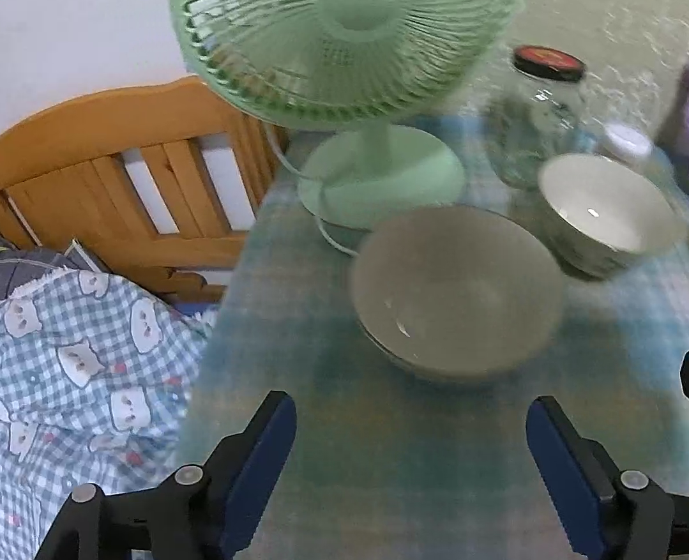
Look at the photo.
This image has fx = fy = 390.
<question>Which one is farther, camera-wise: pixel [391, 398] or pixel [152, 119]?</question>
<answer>Pixel [152, 119] is further away.</answer>
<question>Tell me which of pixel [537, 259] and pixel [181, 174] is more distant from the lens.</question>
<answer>Pixel [181, 174].</answer>
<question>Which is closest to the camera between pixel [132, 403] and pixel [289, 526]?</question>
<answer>Pixel [289, 526].</answer>
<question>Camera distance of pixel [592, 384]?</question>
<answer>Depth: 227 mm.</answer>
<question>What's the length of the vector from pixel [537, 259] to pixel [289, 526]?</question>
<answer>Close to 225 mm.</answer>
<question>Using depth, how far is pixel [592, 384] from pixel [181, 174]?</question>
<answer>Straight line: 582 mm.</answer>
